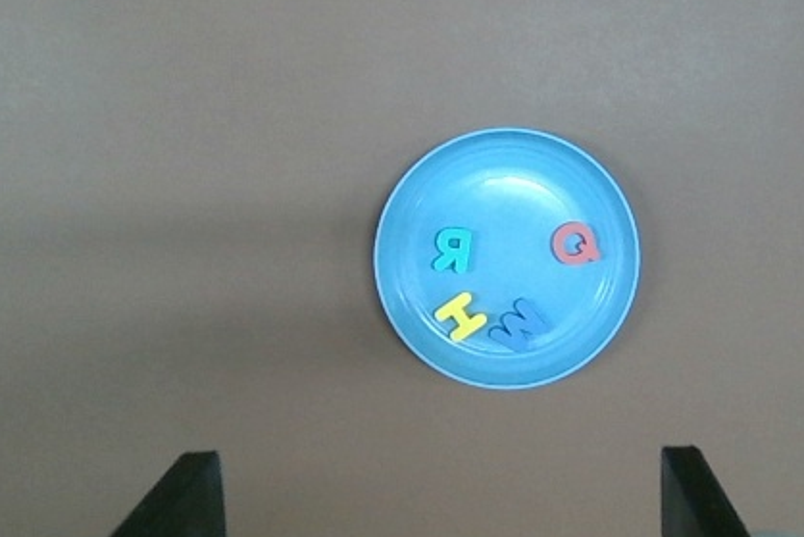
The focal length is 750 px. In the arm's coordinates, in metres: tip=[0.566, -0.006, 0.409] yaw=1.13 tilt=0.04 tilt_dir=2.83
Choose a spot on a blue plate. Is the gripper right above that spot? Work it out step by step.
Blue plate: at (508, 233)
Going straight down, the gripper lands at: (476, 226)
Gap right in the image: about 0.024 m
Gap up in the image: about -0.006 m
Image right, in the arm's axes = (cos(yaw), sin(yaw)) = (cos(1.13), sin(1.13)) = (0.427, 0.904)
Image up, in the arm's axes = (-sin(yaw), cos(yaw)) = (-0.904, 0.427)
Move = gap right * image right + gap up * image up = 0.024 * (0.427, 0.904) + (-0.006) * (-0.904, 0.427) = (0.016, 0.019) m
Target = tip + move = (0.566, -0.006) + (0.016, 0.019) = (0.582, 0.013) m
Length of the move = sqrt(0.016^2 + 0.019^2) = 0.025 m
Lined up (within 0.02 m)? 0.025 >= 0.02, so no
